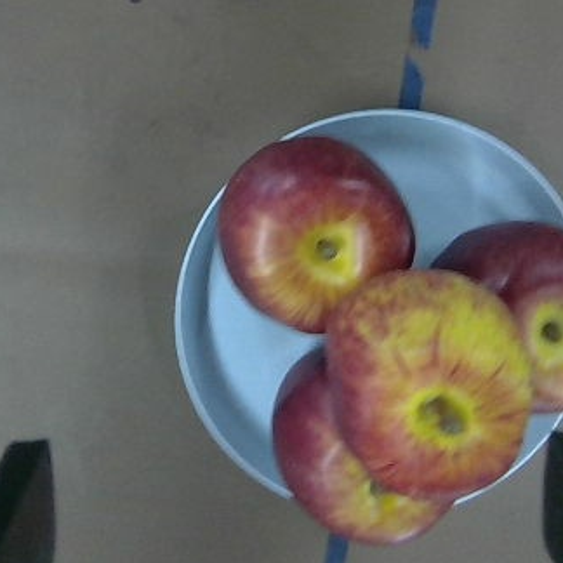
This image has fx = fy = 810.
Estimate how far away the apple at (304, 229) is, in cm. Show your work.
Actual size ≈ 6.9 cm
Opposite edges: (234, 283), (381, 172)
Apparent size = √((381 − 234)² + (283 − 172)²) = 184 px
Distance = focal length × actual size ÷ apparent size = 810 × 6.9 ÷ 184 = 30.4 cm
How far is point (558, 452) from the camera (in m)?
0.139
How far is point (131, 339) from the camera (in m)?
0.370
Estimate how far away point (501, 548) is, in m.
0.385
